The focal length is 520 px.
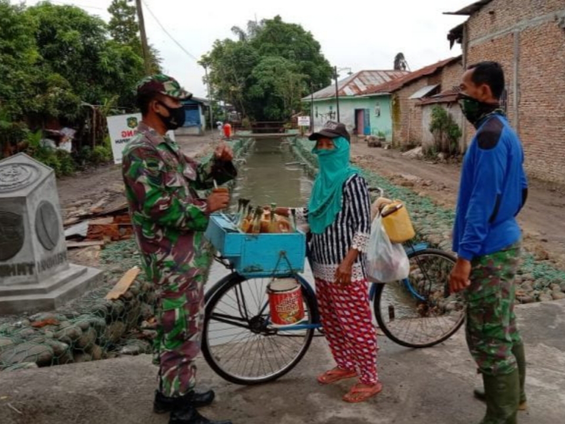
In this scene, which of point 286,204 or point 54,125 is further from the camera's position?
point 54,125

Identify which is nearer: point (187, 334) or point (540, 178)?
point (187, 334)

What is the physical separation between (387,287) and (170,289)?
4043 millimetres

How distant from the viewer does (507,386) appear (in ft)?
8.35

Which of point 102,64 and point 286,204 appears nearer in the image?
point 286,204

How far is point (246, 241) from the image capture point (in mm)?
2997

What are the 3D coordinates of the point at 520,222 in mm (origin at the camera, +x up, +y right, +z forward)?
(-180, 4147, 8972)

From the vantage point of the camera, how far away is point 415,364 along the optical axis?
140 inches

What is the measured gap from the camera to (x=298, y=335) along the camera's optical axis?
11.7 ft

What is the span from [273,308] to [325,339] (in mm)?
969

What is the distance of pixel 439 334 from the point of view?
394 centimetres

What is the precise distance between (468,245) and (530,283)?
142 inches

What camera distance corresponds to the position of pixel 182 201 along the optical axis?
2657 mm

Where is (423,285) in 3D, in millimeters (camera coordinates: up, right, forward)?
(-633, 1218, 4468)

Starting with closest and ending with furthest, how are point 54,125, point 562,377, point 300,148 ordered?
1. point 562,377
2. point 54,125
3. point 300,148

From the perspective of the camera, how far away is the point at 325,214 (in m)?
3.04

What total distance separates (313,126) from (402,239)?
3689 centimetres

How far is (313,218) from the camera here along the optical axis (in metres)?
3.13

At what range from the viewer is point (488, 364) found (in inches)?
101

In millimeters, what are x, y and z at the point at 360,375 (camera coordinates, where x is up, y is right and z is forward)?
(-996, 476, 3161)

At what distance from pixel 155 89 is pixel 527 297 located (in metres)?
4.15

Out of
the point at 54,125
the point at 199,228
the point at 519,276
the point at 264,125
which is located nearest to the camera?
the point at 199,228

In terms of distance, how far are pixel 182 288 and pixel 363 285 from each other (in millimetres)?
1062
